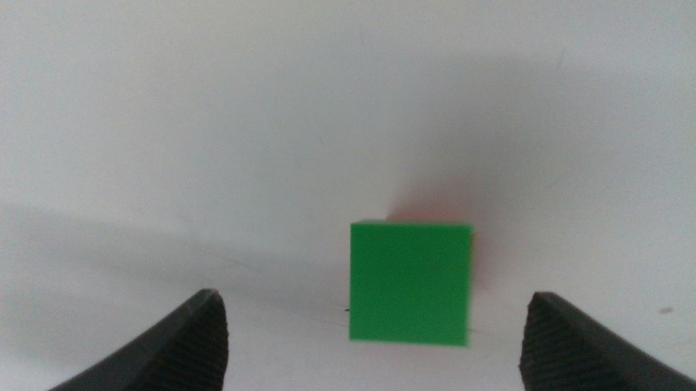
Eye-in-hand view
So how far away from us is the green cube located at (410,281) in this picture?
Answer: Approx. 21.5 centimetres.
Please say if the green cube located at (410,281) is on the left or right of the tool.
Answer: Right.
